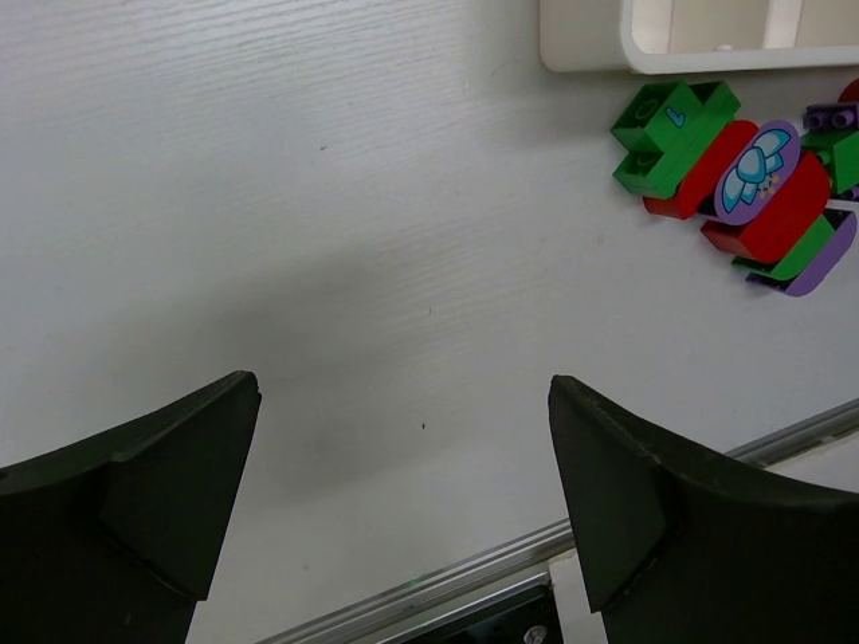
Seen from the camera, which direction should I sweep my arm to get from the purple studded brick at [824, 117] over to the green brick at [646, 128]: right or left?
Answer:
left
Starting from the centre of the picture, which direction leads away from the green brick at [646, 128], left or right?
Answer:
left
